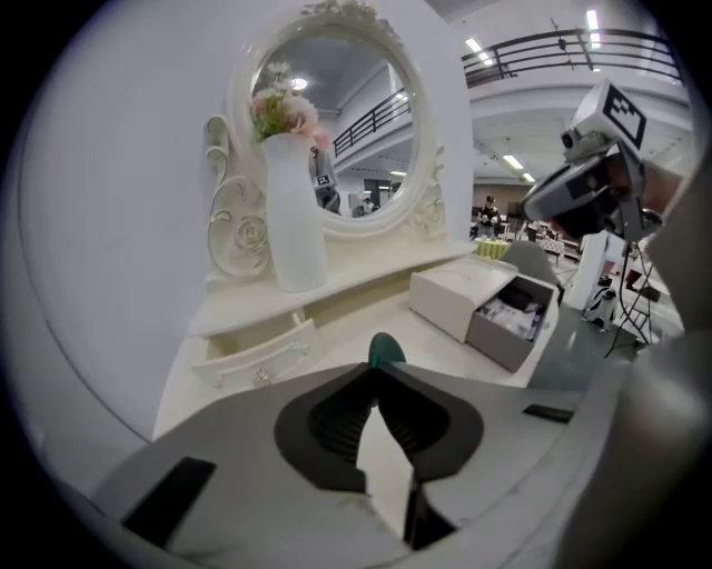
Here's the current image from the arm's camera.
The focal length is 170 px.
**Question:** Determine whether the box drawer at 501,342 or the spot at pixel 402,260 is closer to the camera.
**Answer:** box drawer at 501,342

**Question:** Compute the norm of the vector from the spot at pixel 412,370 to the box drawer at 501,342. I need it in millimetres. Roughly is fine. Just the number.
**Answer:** 194

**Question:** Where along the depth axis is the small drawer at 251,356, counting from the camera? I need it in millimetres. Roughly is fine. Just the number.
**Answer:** 169

